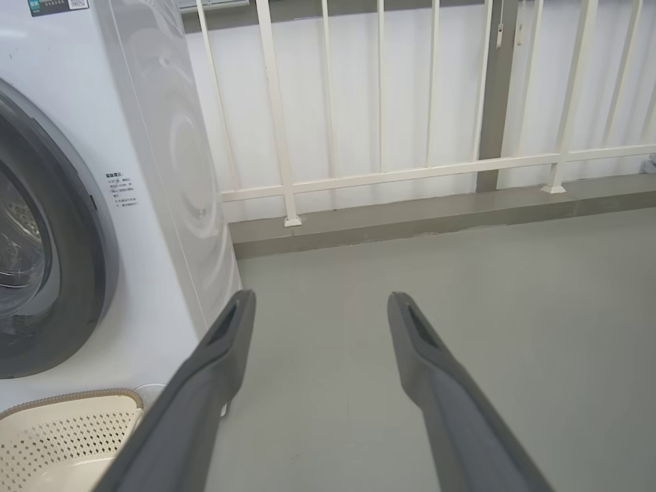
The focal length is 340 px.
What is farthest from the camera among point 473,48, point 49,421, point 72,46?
point 473,48

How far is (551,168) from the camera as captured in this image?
54.26 inches

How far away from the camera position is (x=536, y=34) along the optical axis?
44.48 inches

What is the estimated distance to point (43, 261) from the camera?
1.456 ft

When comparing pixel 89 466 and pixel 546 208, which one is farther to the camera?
pixel 546 208

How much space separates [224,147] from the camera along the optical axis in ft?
3.721

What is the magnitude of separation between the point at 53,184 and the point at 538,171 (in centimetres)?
158.2

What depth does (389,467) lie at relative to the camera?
1.671 feet

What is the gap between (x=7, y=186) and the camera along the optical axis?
415 mm

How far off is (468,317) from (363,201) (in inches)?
27.45

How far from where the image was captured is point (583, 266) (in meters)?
0.968

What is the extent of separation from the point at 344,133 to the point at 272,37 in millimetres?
383

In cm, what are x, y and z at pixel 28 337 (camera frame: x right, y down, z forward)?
(-42.0, 12.9, 44.1)

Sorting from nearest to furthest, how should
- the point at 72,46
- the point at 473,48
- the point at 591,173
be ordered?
the point at 72,46 → the point at 473,48 → the point at 591,173

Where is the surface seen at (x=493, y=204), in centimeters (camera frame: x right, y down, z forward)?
(62.2, -15.5, 129.4)

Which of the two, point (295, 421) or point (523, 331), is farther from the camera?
point (523, 331)

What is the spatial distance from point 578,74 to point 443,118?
46.5 centimetres

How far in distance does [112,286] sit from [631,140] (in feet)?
5.961

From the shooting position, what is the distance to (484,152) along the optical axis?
4.399ft

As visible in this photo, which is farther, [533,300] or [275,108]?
[275,108]

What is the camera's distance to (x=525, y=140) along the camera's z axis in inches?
51.93

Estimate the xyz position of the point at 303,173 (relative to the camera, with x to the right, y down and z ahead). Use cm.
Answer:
(-9.2, -26.7, 124.6)

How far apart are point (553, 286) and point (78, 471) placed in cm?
110.3
